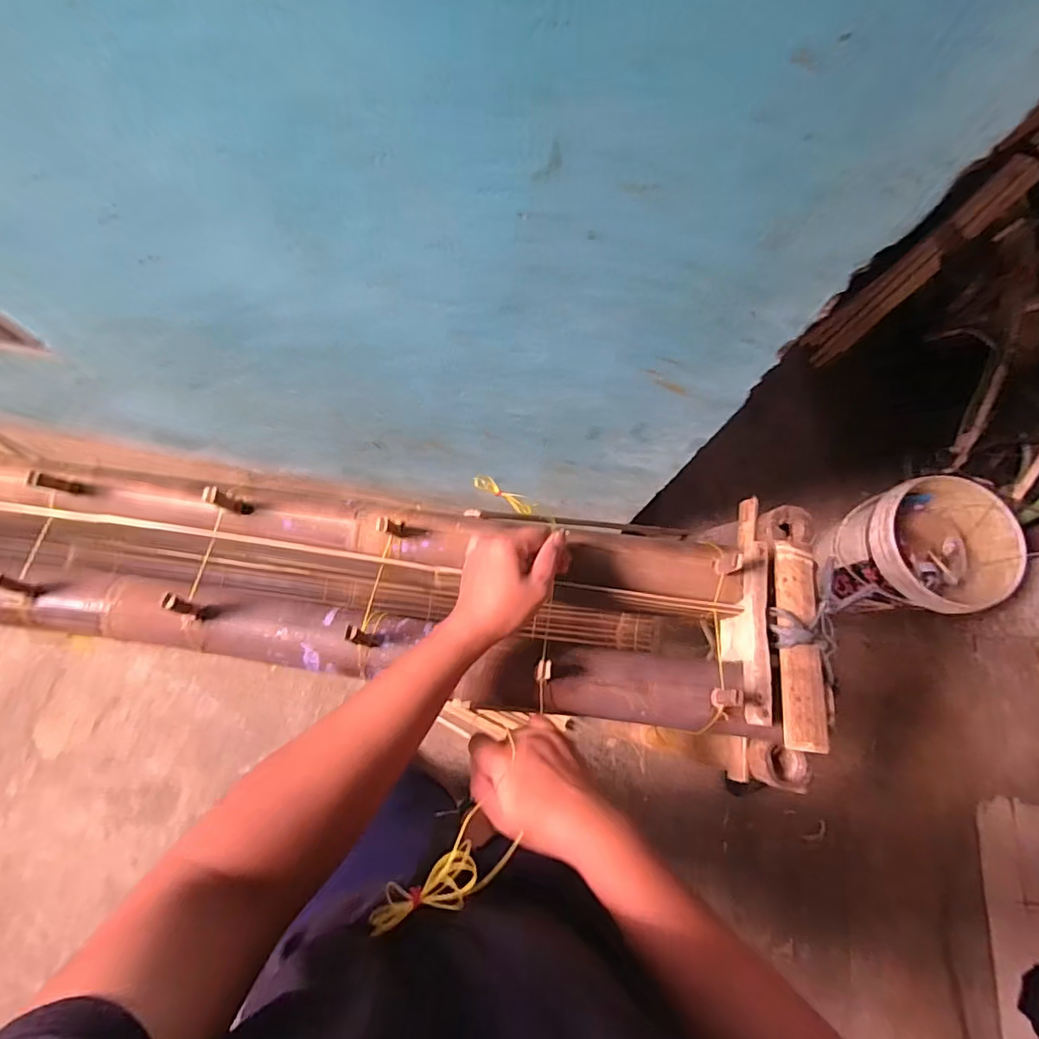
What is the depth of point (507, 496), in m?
0.712
